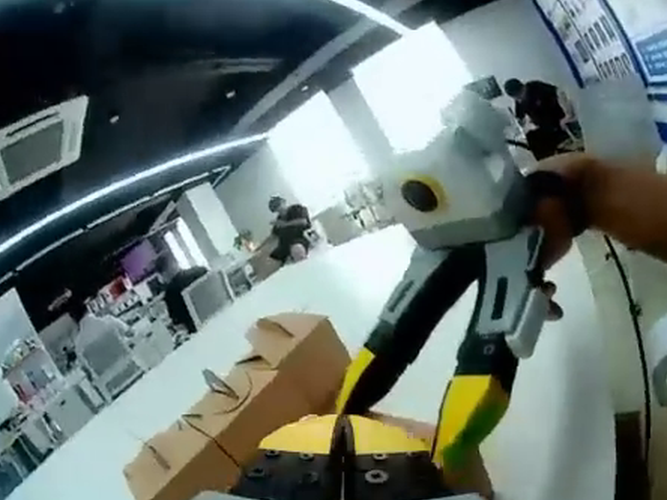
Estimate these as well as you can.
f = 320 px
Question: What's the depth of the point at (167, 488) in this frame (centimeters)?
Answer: roughly 17.5 centimetres

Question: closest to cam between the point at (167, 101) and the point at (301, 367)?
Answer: the point at (301, 367)

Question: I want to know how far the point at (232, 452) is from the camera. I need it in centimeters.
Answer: roughly 22.8 centimetres

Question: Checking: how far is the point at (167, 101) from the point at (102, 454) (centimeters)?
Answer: roughly 329.6 centimetres

